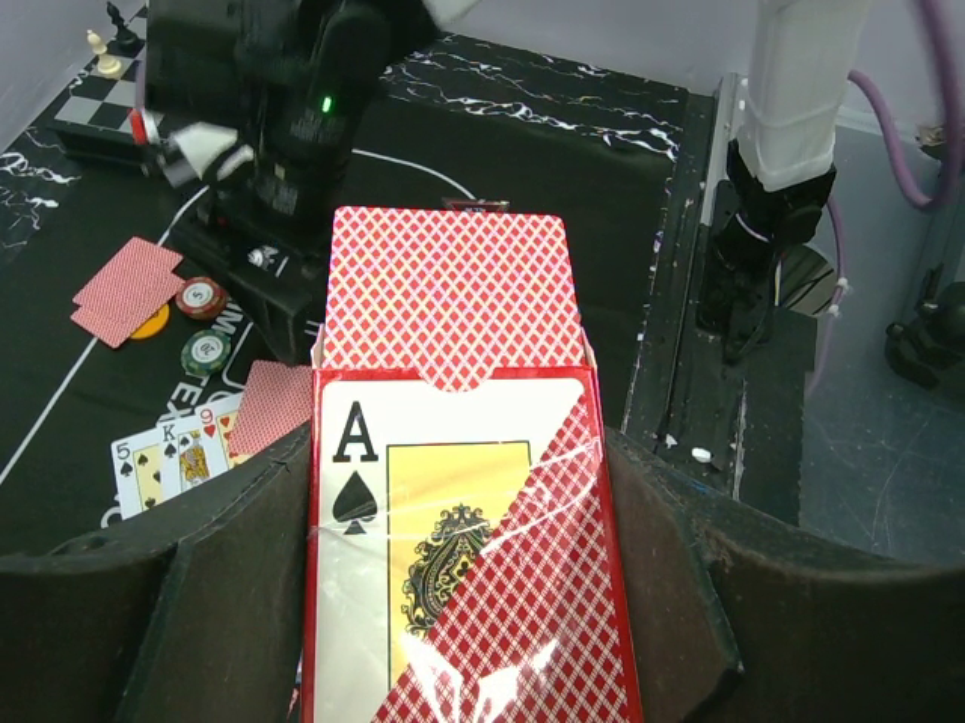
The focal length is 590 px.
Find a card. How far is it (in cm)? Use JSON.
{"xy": [136, 455], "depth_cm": 48.3}
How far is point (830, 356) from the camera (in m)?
0.565
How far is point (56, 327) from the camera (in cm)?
53.4
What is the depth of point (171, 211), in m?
0.602
